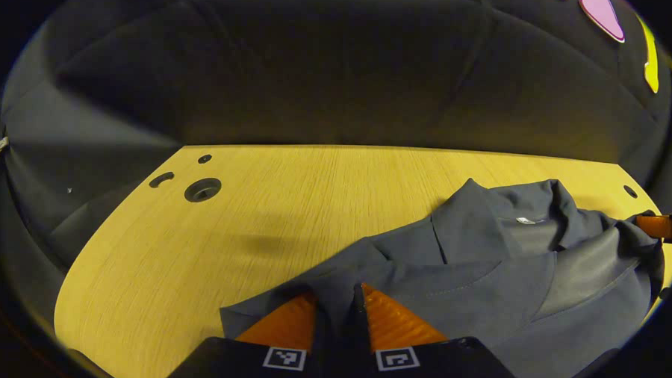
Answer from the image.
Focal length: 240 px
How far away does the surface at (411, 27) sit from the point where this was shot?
18.7 cm

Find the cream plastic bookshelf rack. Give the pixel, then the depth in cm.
not in this picture

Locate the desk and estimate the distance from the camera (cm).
(163, 258), 18.7 cm

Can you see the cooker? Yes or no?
no

